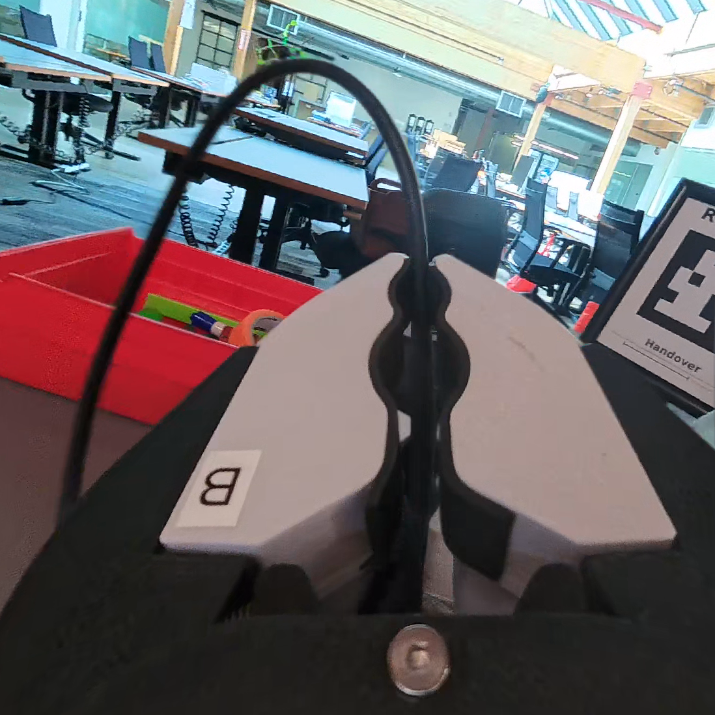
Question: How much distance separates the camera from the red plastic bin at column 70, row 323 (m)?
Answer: 0.456 meters from the camera.

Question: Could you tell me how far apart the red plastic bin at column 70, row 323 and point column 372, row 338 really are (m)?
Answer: Estimated: 0.426 meters.

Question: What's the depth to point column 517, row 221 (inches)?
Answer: 176.1 inches or so.

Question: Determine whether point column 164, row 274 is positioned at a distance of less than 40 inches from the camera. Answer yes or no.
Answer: Yes

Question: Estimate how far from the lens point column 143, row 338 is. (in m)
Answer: Around 0.448 meters.

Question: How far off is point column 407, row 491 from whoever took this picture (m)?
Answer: Estimated at 0.136 meters.

